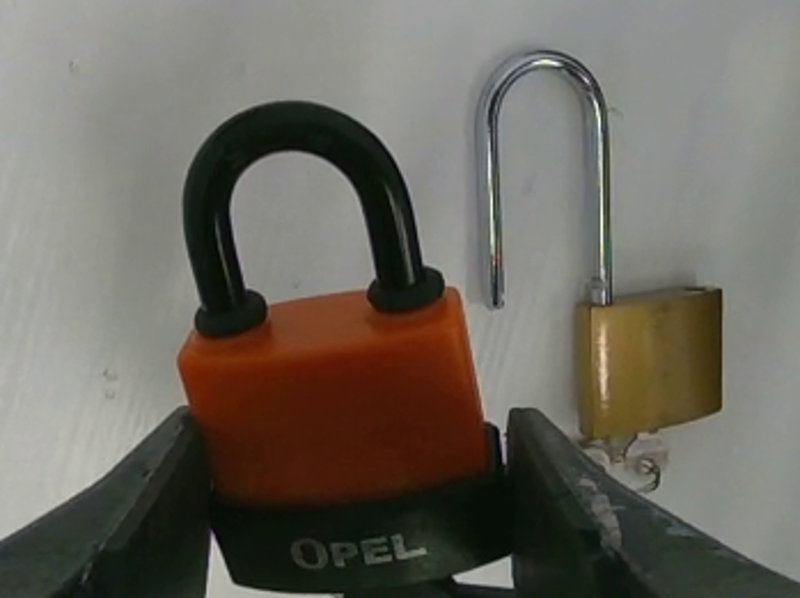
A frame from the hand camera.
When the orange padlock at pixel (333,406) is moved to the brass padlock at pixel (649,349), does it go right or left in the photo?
right

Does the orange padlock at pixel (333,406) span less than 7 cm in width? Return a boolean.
True

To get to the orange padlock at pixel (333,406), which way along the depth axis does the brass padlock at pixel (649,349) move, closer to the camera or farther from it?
closer

